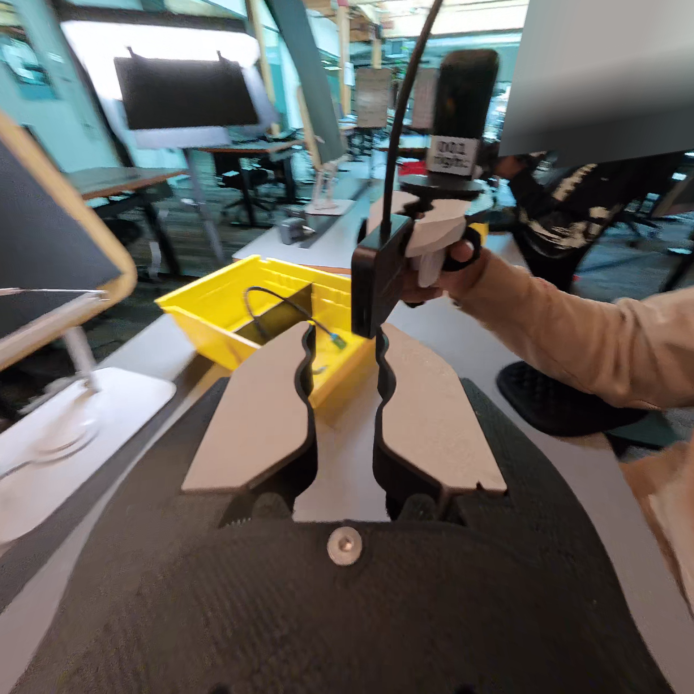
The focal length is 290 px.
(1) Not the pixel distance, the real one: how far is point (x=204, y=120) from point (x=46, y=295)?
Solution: About 29.9 centimeters apart.
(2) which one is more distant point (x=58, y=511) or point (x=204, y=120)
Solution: Point (x=204, y=120), by depth.
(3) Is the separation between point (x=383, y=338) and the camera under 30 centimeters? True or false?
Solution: true
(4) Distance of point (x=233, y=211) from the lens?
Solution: Somewhere near 379.8 centimeters.
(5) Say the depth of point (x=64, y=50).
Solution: It's 354.5 centimeters away.
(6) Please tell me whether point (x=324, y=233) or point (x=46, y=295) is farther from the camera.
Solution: Point (x=324, y=233), by depth.
